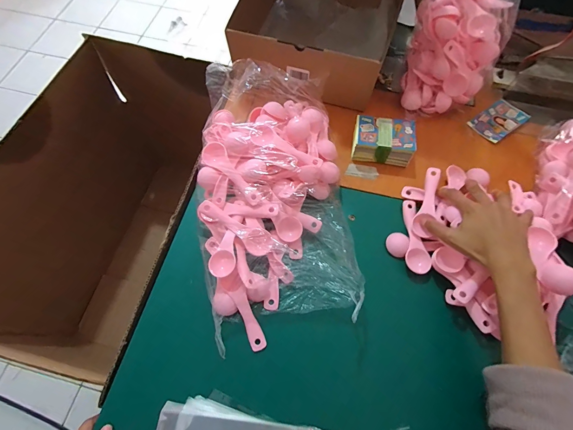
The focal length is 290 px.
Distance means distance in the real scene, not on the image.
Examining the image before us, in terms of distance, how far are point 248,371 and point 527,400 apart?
0.286 meters

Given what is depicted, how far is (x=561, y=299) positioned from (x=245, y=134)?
1.580ft

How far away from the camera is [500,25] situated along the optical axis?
44.4cm

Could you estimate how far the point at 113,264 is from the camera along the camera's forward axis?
887 mm

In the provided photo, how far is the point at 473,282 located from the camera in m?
0.372

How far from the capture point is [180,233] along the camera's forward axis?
43.2 cm

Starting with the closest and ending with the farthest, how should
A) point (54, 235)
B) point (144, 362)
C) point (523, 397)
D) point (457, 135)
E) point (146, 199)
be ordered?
point (523, 397)
point (144, 362)
point (457, 135)
point (54, 235)
point (146, 199)

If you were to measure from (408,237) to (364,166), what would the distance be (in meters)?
0.137

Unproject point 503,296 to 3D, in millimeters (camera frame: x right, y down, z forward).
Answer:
(239, 90, 317)

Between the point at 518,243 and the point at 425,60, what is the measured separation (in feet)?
1.058

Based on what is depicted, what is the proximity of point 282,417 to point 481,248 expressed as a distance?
310 millimetres

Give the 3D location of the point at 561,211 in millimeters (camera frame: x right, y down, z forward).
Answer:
(375, -4, 393)

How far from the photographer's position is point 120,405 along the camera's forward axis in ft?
1.124

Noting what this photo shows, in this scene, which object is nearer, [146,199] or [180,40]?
[146,199]

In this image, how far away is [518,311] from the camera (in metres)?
0.303

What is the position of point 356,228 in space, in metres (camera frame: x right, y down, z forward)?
(0.106, 0.021, 0.438)

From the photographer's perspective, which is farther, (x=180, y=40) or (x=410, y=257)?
(x=180, y=40)

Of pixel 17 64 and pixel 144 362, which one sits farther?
pixel 17 64

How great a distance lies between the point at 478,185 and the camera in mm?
418

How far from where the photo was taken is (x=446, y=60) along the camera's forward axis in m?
0.452

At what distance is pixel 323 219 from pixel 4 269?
2.555 feet

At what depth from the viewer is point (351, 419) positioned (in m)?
0.333

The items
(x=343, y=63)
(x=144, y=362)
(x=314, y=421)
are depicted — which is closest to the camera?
(x=314, y=421)
